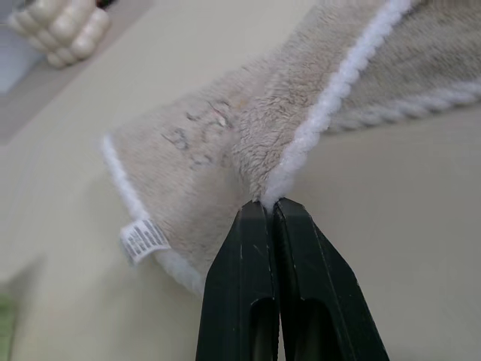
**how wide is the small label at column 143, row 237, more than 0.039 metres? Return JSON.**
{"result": false}

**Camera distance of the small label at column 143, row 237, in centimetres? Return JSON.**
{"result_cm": 13.6}

